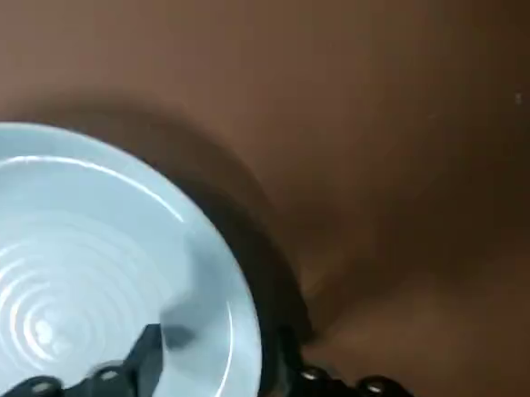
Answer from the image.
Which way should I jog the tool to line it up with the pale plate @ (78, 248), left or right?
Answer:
Pretty sure it's left.
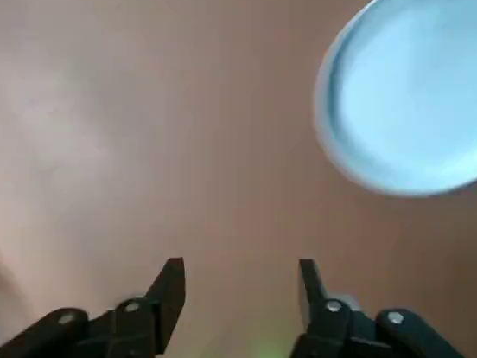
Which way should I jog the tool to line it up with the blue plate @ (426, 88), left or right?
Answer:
Pretty sure it's right.
